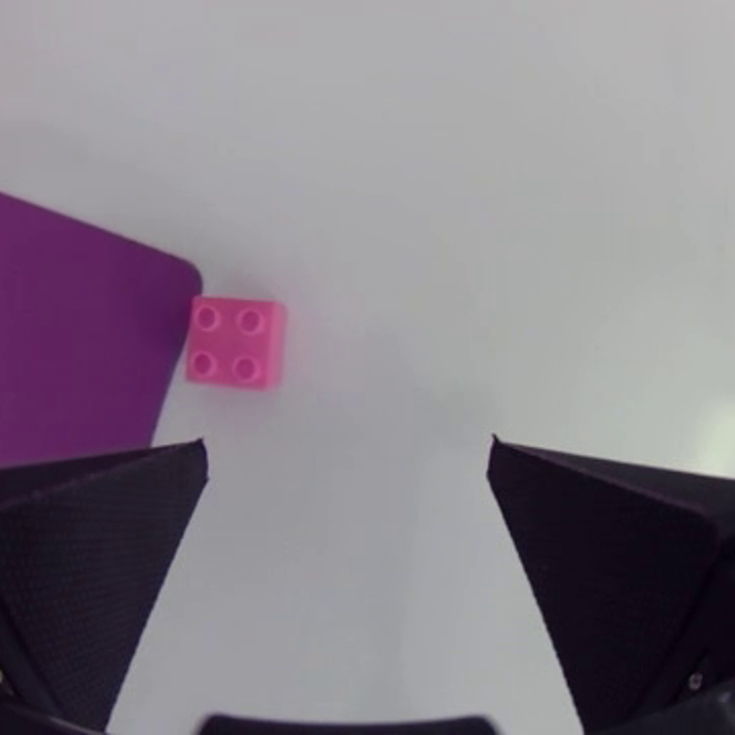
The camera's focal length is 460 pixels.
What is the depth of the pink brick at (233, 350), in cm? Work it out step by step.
Physical size ≈ 2.9 cm
Edges: (231, 385), (238, 301)
Apparent size = √((238 - 231)² + (385 - 301)²) = 84 px
Depth = focal length · physical size / apparent size = 460 · 2.9 / 84 = 15.9 cm
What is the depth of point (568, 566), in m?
0.069
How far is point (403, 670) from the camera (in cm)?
16.7
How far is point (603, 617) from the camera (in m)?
0.056
